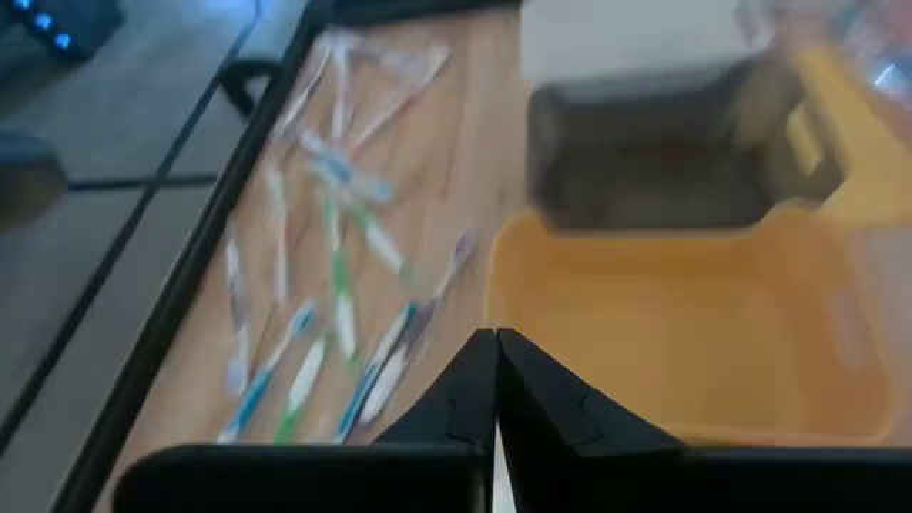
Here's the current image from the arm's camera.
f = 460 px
Say whether the arm needs to shift left or right to align with the toothbrush near 302,319. Tell me briefly.
The toothbrush near 302,319? left.
how much distance between gripper fingers and the orange tray near 707,322
A rough figure will do. Tell me briefly.
Estimated at 11 inches.
